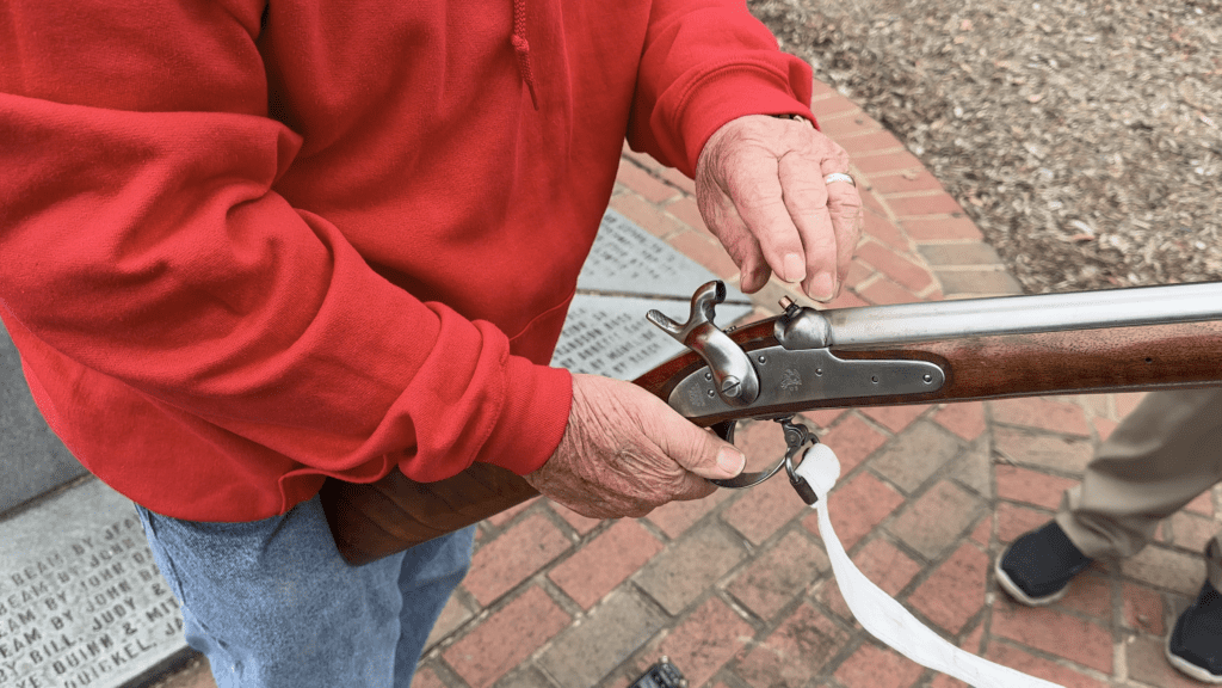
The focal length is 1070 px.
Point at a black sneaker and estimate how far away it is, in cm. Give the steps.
Position in the image: (1040, 566)
Opposite edges: (1003, 587), (1075, 546)
Size in the image = sqrt((1075 - 1003)^2 + (587 - 546)^2) = 83 px
Real size: about 13.9 cm
Distance from the camera = focal length * real size / size in the image = 1070 * 13.9 / 83 = 179.2 cm
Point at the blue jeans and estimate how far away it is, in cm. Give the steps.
Position in the image: (302, 600)
Opposite edges: (165, 578), (437, 618)
Size in the image = sqrt((437 - 165)^2 + (618 - 578)^2) = 275 px
Real size: about 26.2 cm
Distance from the camera = focal length * real size / size in the image = 1070 * 26.2 / 275 = 101.9 cm
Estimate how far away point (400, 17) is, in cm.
85.0
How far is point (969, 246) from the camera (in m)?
2.575
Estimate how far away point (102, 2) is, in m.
0.711
